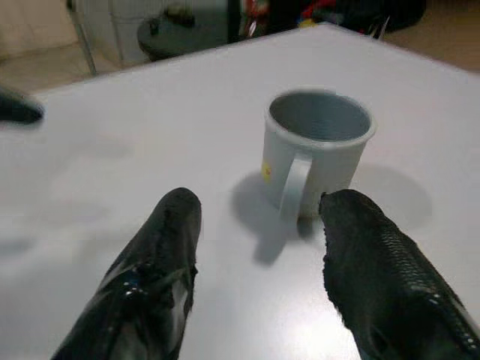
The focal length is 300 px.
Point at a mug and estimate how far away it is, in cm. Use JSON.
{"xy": [319, 130], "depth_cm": 27.4}
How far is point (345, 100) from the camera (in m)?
0.249
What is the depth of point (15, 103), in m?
0.170
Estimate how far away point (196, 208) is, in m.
0.092
